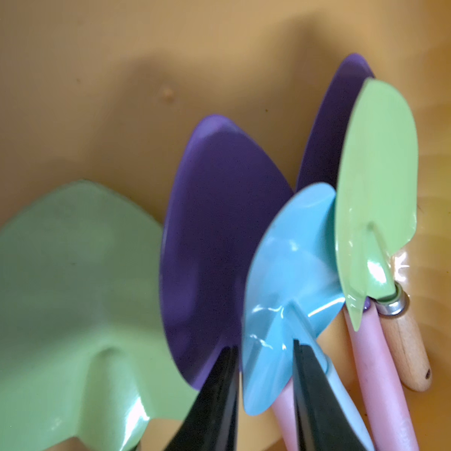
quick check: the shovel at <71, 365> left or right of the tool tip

left

